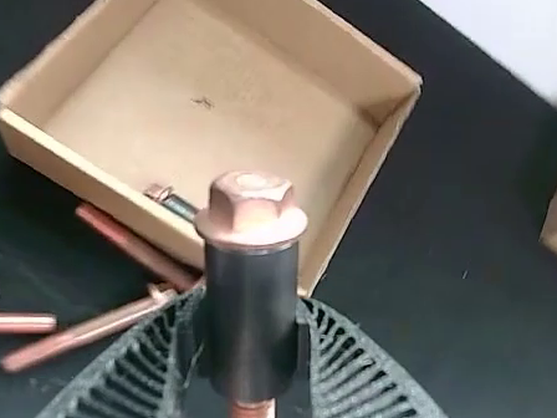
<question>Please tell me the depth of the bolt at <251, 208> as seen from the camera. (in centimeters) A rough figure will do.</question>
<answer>11 cm.</answer>
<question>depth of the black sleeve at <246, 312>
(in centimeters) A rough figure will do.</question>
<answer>11 cm.</answer>
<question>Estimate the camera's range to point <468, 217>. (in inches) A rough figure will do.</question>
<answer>14 in.</answer>
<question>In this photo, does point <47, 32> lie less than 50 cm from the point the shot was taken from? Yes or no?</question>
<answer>Yes.</answer>
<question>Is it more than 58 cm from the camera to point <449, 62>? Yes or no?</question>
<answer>No.</answer>
